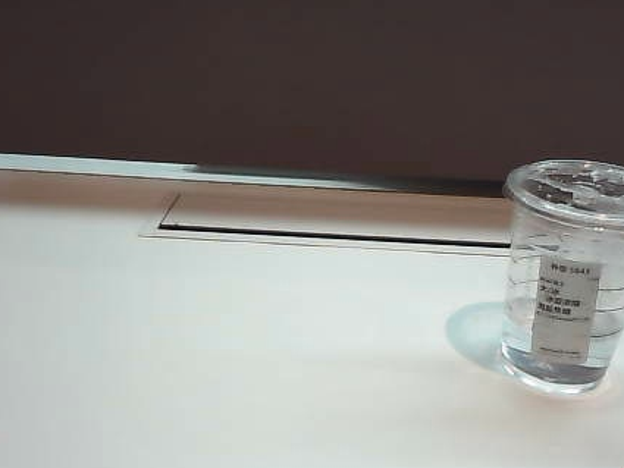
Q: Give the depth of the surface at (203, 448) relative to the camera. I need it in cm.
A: Approx. 35.1 centimetres
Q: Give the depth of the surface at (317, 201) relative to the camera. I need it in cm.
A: Approx. 70.8 centimetres
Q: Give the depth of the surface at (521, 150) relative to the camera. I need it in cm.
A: Approx. 68.9 centimetres
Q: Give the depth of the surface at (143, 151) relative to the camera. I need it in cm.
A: Approx. 72.2 centimetres
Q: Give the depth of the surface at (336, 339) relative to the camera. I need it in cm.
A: Approx. 45.6 centimetres
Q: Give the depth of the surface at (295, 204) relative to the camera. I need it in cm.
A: Approx. 69.5 centimetres
